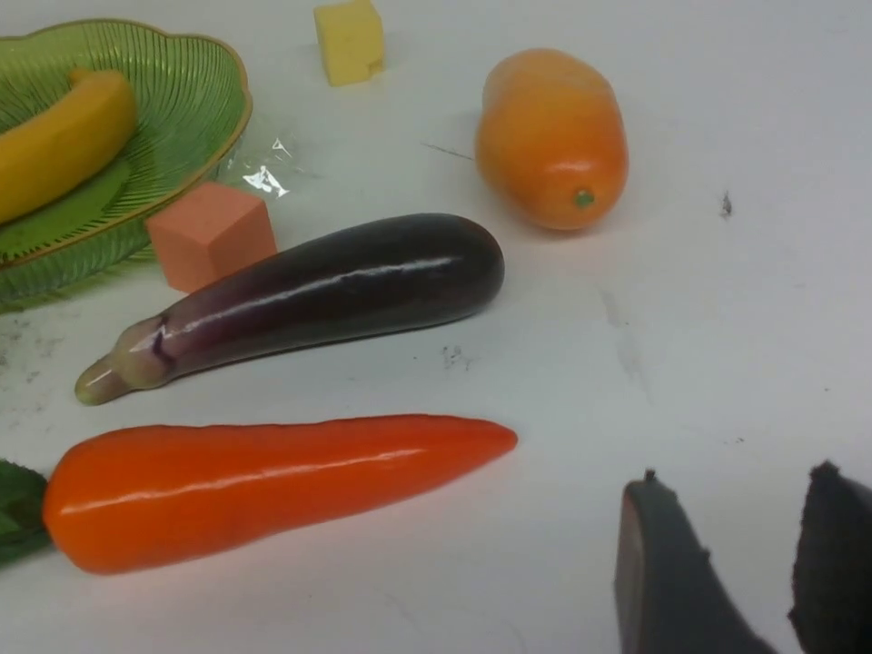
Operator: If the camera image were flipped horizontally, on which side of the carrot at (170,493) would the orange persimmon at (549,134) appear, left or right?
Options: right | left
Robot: left
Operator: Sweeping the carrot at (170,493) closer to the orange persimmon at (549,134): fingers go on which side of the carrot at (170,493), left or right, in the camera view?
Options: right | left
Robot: left
